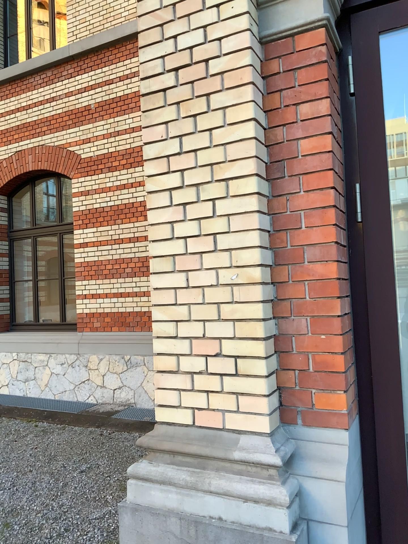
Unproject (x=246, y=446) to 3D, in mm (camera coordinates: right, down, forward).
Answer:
(162, 674, 1686)

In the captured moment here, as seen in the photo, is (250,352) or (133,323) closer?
(250,352)

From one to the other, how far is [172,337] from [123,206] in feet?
2.08

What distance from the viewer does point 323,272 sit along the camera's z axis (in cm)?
173

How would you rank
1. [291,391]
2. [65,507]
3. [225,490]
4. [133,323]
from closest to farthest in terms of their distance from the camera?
[225,490], [291,391], [133,323], [65,507]

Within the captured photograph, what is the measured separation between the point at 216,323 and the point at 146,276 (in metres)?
0.39

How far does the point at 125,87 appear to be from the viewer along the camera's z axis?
79.6 inches

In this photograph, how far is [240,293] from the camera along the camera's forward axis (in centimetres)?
174

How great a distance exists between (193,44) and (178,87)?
0.58 ft

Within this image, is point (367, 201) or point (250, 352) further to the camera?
point (367, 201)

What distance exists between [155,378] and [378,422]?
3.07 feet

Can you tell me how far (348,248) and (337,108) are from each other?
62cm

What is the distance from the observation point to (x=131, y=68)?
2004mm

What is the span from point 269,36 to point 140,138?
678 mm

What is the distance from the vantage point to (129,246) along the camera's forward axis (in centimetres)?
201

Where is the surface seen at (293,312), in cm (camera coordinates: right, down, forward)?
(36, 18, 178)

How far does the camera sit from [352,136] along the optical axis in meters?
1.92

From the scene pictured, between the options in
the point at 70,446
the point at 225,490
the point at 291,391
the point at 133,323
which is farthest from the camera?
the point at 70,446

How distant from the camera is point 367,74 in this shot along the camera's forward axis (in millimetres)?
1883

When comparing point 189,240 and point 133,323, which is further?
point 133,323

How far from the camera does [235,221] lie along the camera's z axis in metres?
1.75

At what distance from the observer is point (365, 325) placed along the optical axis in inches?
73.3

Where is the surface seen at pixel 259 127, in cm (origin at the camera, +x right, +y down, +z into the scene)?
(23, -56, 183)
